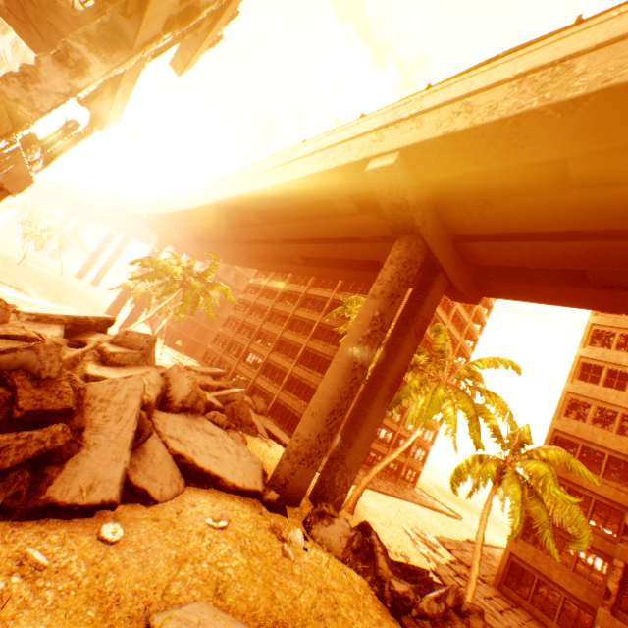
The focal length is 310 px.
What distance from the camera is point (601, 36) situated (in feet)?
28.5

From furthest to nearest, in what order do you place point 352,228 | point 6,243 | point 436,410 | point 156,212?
point 6,243 > point 156,212 > point 352,228 > point 436,410

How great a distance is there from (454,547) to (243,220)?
113 feet

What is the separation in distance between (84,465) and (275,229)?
23.3m

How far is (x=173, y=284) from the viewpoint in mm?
26641

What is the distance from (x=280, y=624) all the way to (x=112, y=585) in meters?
3.17

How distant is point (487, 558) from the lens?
27828 millimetres

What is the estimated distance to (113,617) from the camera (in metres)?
4.98

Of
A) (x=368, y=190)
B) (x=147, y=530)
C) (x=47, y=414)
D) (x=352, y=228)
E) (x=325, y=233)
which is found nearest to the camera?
(x=47, y=414)

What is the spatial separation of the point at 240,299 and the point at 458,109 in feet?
137

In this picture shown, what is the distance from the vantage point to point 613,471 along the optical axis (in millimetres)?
26656

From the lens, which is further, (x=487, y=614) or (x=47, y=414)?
(x=487, y=614)

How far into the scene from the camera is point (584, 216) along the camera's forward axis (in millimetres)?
11648

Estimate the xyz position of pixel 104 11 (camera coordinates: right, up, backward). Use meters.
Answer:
(-2.64, 3.81, -3.95)

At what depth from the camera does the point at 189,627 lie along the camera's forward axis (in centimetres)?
514

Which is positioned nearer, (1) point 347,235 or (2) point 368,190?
(2) point 368,190

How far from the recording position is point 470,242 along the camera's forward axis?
16172mm

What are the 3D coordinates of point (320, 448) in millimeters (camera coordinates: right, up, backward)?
(275, -5818, -13539)

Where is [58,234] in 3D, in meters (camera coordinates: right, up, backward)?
(-44.52, 13.93, -54.69)

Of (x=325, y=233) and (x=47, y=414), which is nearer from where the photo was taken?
(x=47, y=414)

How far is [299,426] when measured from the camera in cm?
1373

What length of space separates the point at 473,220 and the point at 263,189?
14.1 meters

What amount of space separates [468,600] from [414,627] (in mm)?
8271
